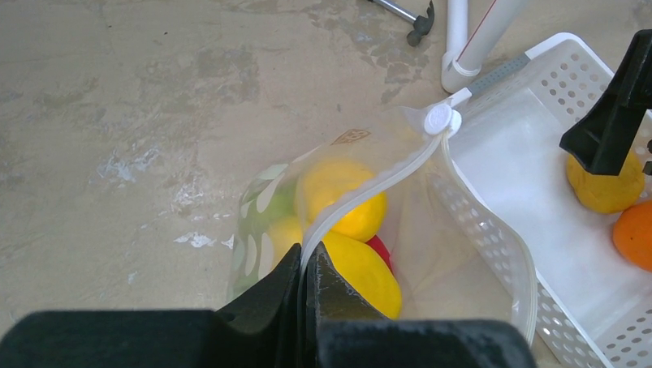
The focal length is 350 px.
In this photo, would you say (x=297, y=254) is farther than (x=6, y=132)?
No

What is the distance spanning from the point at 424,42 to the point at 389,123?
0.452 feet

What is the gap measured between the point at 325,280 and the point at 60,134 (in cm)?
42.5

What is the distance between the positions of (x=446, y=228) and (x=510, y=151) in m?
0.13

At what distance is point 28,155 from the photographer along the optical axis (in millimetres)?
380

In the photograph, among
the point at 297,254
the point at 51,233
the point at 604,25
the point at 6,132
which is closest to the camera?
the point at 297,254

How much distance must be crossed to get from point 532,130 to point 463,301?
0.23 meters

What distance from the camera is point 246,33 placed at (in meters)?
0.44

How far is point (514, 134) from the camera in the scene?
1.375 ft

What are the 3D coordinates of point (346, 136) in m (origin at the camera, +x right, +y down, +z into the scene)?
(0.023, -0.054, 0.397)

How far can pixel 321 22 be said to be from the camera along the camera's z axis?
454mm

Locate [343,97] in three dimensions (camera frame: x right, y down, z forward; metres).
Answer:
(0.021, -0.104, 0.423)

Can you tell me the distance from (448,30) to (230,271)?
386mm

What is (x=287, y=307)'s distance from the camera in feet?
0.26

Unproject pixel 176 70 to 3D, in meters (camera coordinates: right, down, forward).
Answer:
(-0.180, -0.136, 0.421)

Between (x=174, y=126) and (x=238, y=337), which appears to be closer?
(x=238, y=337)

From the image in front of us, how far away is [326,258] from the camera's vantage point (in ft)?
0.39

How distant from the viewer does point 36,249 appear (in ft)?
1.16

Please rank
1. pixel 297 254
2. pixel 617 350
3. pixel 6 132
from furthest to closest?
1. pixel 6 132
2. pixel 617 350
3. pixel 297 254

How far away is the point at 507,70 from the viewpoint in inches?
13.70

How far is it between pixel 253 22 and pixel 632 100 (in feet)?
1.31

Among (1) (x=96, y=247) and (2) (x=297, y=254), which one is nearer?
(2) (x=297, y=254)

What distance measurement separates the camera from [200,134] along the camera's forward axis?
0.40 meters
